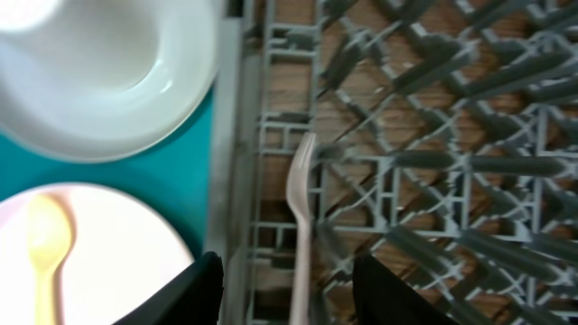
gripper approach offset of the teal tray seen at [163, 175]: 12.5 cm.
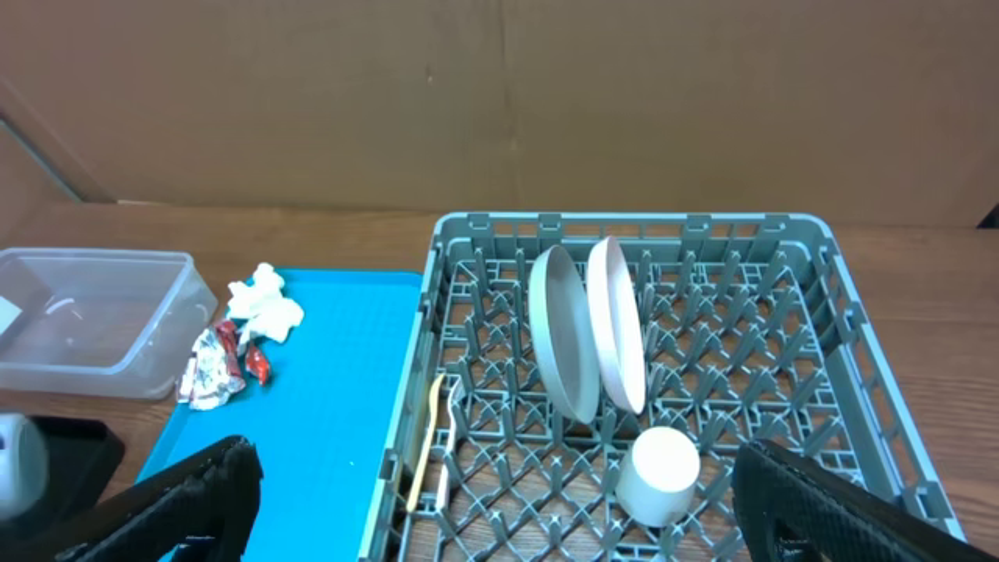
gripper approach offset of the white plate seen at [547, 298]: 34.4 cm.
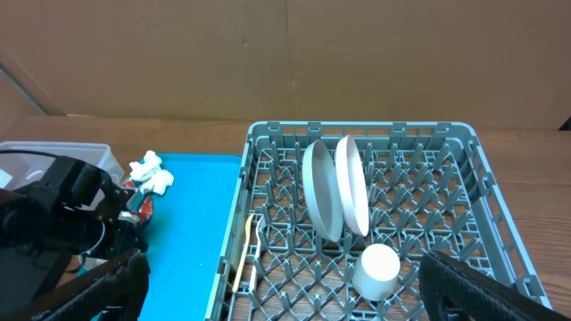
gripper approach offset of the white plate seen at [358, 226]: 31.0 cm.
